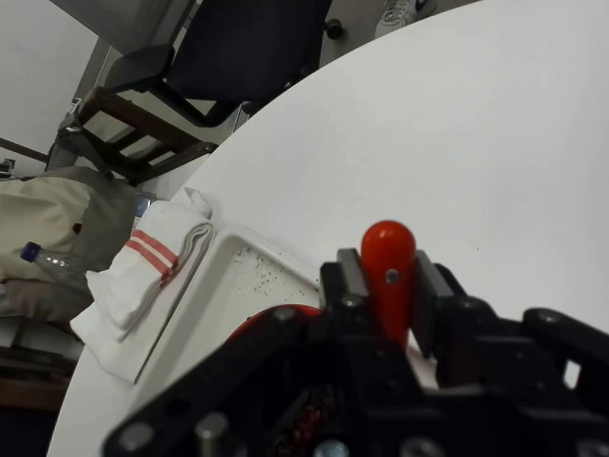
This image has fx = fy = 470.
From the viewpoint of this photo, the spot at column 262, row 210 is 502 mm away.
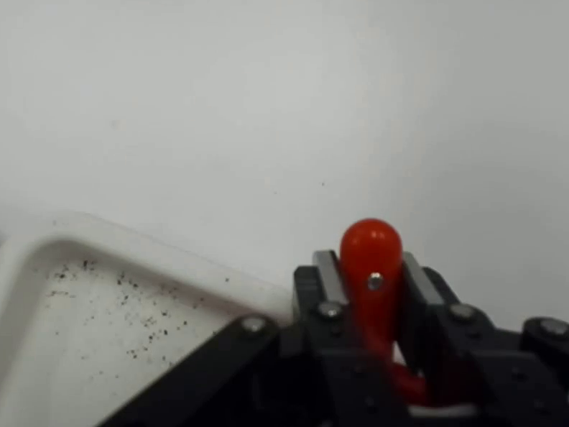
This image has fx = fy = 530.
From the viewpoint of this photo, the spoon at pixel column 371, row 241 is 156 mm away.
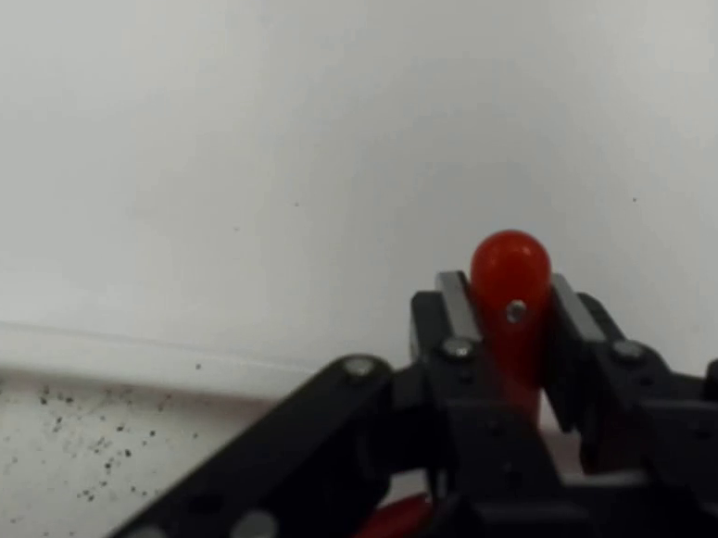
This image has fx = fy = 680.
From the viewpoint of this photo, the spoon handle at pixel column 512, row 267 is 154 mm away.
